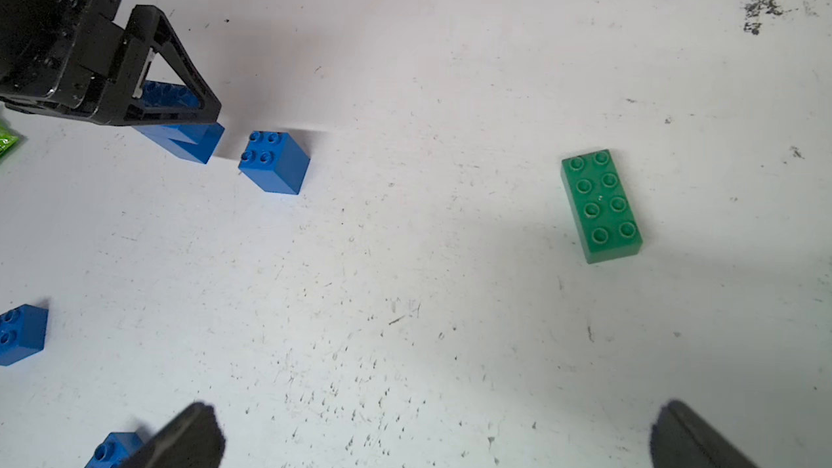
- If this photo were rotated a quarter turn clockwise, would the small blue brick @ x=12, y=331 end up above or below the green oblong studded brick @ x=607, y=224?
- above
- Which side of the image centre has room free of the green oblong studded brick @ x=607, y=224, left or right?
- left
